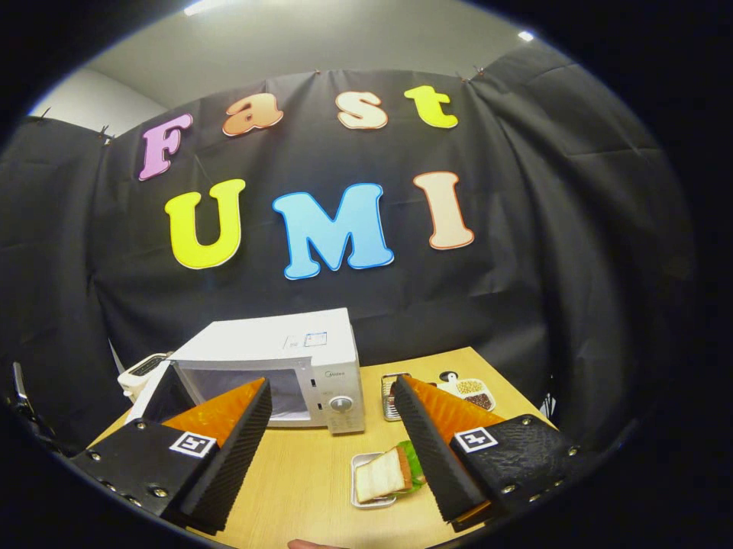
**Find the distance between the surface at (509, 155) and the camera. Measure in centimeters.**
Roughly 74.0 cm

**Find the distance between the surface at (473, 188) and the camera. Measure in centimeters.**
Roughly 79.9 cm

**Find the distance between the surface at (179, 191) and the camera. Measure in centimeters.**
Roughly 61.2 cm

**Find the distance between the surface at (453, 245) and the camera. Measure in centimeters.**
Roughly 81.3 cm

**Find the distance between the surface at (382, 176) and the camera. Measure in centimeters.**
Roughly 76.1 cm

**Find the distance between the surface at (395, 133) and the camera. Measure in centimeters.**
Roughly 74.6 cm

